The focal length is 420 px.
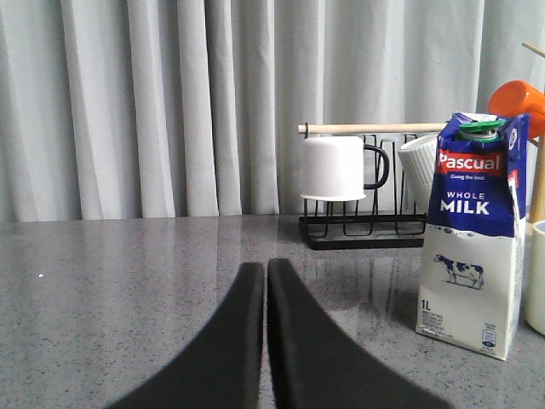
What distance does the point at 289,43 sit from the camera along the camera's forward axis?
75.9 cm

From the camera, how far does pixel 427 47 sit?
75.1 cm

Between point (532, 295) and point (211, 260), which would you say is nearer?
point (532, 295)

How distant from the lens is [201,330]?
80 millimetres

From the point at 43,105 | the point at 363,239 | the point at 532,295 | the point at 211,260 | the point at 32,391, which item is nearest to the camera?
the point at 32,391

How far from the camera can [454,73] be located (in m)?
0.762

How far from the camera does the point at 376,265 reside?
0.546m

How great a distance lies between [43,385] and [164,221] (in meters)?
0.434

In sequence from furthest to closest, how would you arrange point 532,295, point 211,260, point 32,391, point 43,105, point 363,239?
1. point 43,105
2. point 363,239
3. point 211,260
4. point 532,295
5. point 32,391

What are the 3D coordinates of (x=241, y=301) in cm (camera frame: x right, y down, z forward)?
(-0.7, 2.6, 9.2)

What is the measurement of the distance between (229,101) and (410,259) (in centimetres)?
40.3

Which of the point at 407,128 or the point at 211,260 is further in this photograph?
the point at 407,128

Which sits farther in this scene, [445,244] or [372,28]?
[372,28]

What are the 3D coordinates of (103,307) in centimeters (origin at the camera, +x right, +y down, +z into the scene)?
(-17.6, 12.6, 43.6)

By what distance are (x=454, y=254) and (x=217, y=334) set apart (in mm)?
317

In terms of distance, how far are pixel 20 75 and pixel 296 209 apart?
1.754 feet

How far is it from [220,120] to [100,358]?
0.481 metres

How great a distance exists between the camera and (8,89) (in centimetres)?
69.1

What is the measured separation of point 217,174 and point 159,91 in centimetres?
17.8

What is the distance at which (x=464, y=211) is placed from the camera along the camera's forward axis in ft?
1.122

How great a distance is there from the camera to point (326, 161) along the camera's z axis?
0.569m

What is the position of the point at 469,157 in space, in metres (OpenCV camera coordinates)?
(0.160, -0.023, 0.341)

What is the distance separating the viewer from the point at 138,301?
446 mm
